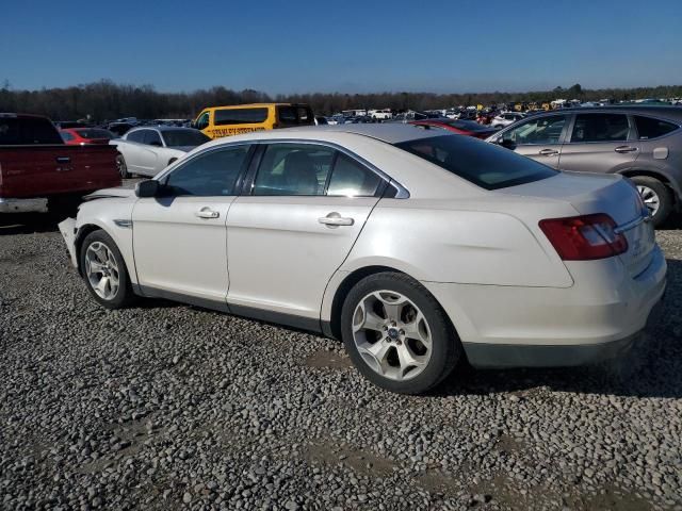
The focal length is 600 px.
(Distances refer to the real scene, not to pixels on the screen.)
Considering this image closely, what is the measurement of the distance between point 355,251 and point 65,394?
1.95 m

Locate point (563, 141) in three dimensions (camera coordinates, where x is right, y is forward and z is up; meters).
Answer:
(3.01, 8.12, 1.55)

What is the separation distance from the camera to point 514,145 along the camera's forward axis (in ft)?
27.9

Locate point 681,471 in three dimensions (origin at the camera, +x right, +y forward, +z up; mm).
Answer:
(1490, 2625, -944)

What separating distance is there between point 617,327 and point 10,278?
5.97 metres

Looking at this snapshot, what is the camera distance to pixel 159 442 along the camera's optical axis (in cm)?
305

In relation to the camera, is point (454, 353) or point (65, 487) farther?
point (454, 353)

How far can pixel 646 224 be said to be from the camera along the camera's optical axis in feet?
11.3

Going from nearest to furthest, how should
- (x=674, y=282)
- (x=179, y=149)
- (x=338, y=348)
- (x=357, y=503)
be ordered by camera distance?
(x=357, y=503) → (x=338, y=348) → (x=674, y=282) → (x=179, y=149)

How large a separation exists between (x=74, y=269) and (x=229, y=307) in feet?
10.7

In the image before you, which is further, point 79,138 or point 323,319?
point 79,138

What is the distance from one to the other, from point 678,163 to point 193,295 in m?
6.08

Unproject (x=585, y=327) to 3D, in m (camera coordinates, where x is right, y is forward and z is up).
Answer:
(1.18, 2.89, -0.35)

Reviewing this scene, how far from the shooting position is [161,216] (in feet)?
14.8

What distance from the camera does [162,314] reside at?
4973 mm

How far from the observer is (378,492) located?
2596 millimetres

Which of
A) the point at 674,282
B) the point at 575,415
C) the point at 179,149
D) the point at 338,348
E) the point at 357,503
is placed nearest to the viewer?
the point at 357,503

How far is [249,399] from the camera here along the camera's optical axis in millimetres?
3461

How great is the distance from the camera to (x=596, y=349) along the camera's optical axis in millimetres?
2924

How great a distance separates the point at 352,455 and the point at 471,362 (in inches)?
31.6

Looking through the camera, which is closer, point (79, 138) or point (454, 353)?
point (454, 353)

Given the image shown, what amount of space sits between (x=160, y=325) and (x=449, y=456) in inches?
108

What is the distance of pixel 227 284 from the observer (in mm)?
4160
